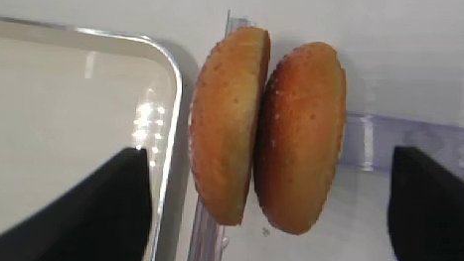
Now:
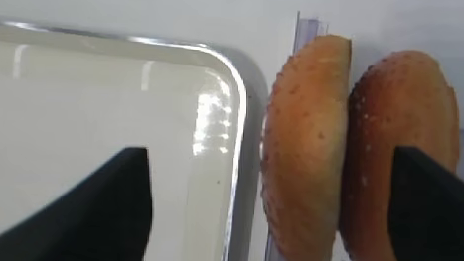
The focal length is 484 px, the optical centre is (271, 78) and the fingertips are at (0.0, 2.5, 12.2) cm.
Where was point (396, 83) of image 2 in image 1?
[301, 65]
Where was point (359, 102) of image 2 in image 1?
[273, 82]
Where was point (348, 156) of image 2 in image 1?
[260, 122]
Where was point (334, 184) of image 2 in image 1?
[245, 138]
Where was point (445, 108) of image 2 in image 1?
[337, 84]
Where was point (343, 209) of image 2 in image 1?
[256, 166]
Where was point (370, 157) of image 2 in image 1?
[278, 124]
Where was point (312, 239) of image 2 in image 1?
[227, 186]
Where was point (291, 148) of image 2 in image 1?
[212, 111]
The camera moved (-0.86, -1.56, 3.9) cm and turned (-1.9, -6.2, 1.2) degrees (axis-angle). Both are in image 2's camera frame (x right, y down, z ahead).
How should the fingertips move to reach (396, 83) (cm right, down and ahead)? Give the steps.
In image 1: (301, 65)
Lens distortion: small
Without the rotation = (301, 65) rotated by (1.9, 6.2, -1.2) degrees = (354, 47)
Parallax in x = 354 - 396 = -42 px
Pixels from centre = 354 - 271 = 83 px
Depth = (focal length * move right - pixels from centre * move ahead) / parallax = (484 * (-0.86) - 83 * 3.9) / (-42) = (-416.24 - 323.7) / (-42) = -739.94 / (-42) = 17.6 cm
Right of the camera = (x - centre x) * depth / focal length = (396 - 271) * 17.6 / 484 = 4.5 cm
Down from the camera = (y - centre y) * depth / focal length = (83 - 78) * 17.6 / 484 = 0.2 cm
From the fingertips = (right, down, depth) - fingertips = (4.5, 0.2, 17.6) - (0.0, 2.5, 12.2) = (4.5, -2.3, 5.4) cm
Between the fingers? no
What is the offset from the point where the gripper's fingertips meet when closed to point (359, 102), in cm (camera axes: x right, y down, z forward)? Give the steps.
In image 1: (273, 82)
Lens distortion: small
Without the rotation = (273, 82) rotated by (1.9, 6.2, -1.2) degrees = (326, 65)
Parallax in y = 65 - 102 = -37 px
Pixels from centre = 65 - 78 = -13 px
Depth = (focal length * move down - pixels from centre * move ahead) / parallax = (484 * (-1.56) - (-13) * 3.9) / (-37) = (-755.04 - (-50.7)) / (-37) = -704.34 / (-37) = 19.0 cm
Right of the camera = (x - centre x) * depth / focal length = (359 - 271) * 19.0 / 484 = 3.5 cm
Down from the camera = (y - centre y) * depth / focal length = (102 - 78) * 19.0 / 484 = 0.9 cm
From the fingertips = (right, down, depth) - fingertips = (3.5, 0.9, 19.0) - (0.0, 2.5, 12.2) = (3.5, -1.6, 6.8) cm
Between the fingers? no
